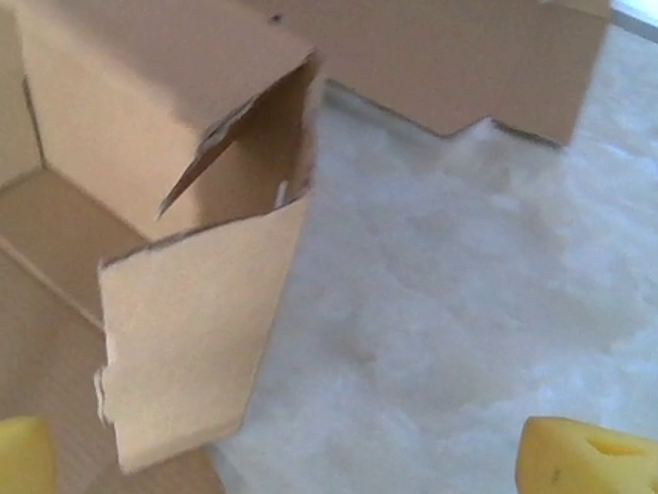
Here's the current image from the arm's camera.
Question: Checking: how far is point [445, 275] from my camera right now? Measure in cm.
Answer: Approximately 31.7 cm

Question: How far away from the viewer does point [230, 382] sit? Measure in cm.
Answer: Approximately 20.8 cm

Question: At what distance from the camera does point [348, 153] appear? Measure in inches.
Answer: Approximately 13.8 in

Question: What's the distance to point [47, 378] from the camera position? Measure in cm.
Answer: Approximately 25.3 cm

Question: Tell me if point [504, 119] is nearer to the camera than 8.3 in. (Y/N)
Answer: N

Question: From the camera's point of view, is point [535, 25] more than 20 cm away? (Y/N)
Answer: Y

